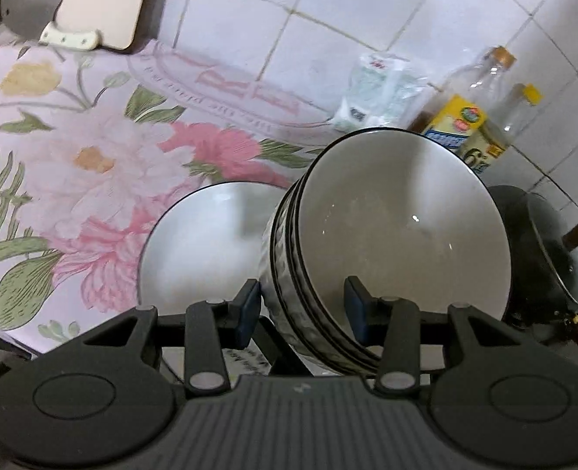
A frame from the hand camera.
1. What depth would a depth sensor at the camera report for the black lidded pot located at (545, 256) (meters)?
about 0.398 m
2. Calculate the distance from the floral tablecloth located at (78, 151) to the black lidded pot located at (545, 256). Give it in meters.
about 0.654 m
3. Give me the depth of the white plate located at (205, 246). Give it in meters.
about 0.267 m
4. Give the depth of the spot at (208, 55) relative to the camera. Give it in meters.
about 0.443 m
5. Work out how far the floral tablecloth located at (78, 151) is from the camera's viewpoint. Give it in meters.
about 0.286 m
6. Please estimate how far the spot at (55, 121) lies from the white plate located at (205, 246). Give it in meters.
about 0.244 m
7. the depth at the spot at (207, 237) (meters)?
about 0.270 m
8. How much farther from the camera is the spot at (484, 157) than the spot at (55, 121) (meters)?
about 0.171 m
